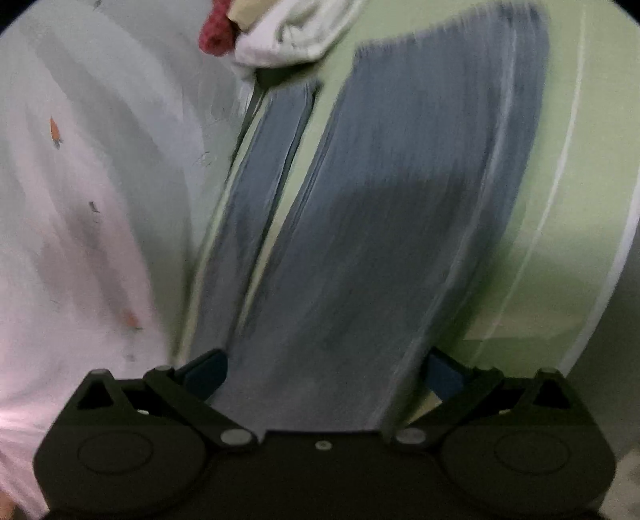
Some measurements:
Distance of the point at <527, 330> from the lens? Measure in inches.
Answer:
about 3.9 inches
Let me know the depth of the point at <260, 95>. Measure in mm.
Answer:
about 564 millimeters
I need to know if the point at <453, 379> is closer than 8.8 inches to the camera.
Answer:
yes
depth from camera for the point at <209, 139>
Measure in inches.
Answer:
about 21.3 inches
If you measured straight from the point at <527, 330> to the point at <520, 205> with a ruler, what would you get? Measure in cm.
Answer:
about 5.5 centimeters
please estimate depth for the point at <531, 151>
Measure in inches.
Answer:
about 4.2 inches
